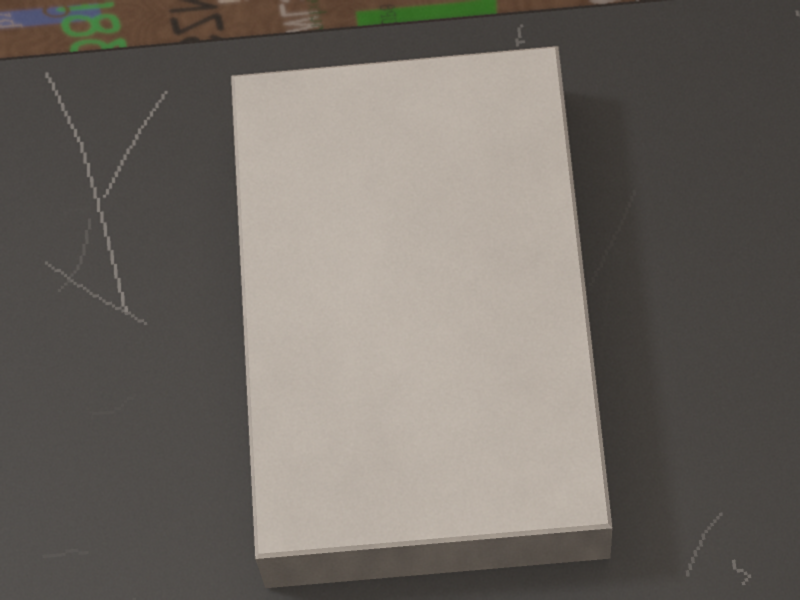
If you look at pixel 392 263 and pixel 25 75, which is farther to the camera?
pixel 25 75

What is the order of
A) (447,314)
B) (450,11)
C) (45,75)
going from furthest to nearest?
(450,11)
(45,75)
(447,314)

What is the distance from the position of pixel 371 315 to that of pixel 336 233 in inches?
0.83

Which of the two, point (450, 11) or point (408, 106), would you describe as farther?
point (450, 11)

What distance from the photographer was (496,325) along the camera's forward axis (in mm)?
533

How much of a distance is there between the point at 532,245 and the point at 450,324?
0.025 m

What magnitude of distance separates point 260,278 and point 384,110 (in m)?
0.048

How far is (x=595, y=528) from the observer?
0.514 metres

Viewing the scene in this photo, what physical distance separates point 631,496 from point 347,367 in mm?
67

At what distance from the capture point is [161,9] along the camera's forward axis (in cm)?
104.2

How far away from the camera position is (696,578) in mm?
530

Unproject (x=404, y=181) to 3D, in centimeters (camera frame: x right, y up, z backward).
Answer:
(0.1, 2.6, -54.8)

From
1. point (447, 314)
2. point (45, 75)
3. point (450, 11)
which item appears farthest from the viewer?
point (450, 11)

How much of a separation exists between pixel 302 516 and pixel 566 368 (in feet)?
0.209

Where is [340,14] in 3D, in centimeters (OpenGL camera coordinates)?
(-2.5, 12.0, -105.6)

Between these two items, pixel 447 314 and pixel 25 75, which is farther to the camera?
pixel 25 75

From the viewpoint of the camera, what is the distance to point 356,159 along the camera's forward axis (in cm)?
55.1

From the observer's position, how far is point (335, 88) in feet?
1.832

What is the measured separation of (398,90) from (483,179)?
2.9cm

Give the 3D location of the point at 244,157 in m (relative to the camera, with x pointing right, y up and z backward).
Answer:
(-0.034, 0.031, -0.553)

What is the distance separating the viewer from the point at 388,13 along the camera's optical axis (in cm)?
105.8

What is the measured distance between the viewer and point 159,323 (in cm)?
56.1

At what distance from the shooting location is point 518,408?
0.525 meters
